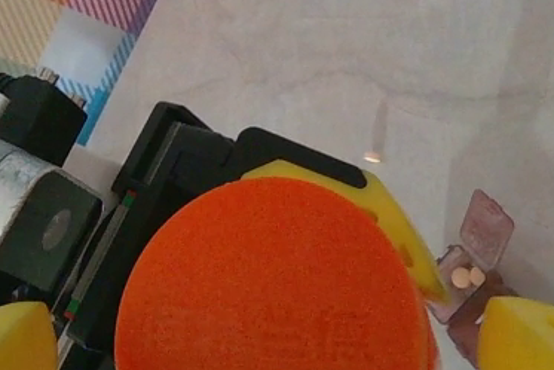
1. How far is it from the fingertips to the embossed orange cap at (277, 343)? Give it in mm. Number only.
5
